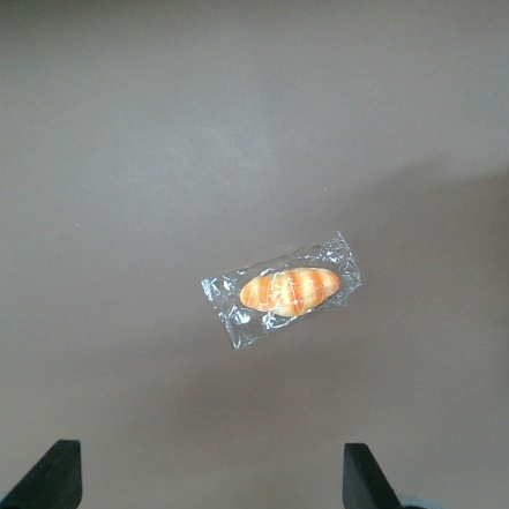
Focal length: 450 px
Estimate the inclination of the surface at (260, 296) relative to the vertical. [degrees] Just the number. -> 66
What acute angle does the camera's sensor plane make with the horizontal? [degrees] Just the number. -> 5
